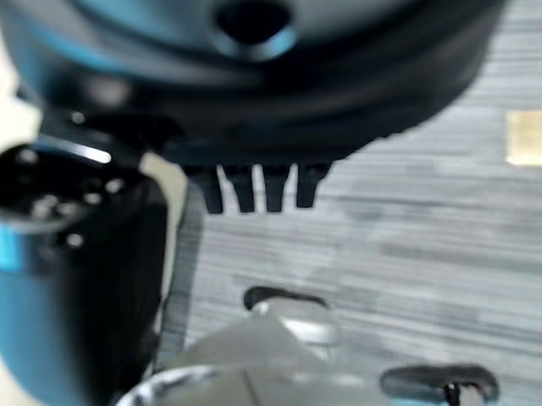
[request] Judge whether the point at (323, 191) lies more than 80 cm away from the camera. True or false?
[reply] false
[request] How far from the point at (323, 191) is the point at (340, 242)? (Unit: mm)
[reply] 124
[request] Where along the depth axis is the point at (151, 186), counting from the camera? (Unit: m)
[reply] 0.075
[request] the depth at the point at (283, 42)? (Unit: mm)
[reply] 43
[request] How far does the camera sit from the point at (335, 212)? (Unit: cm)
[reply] 58.5
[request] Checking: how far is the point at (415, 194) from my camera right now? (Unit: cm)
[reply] 54.3
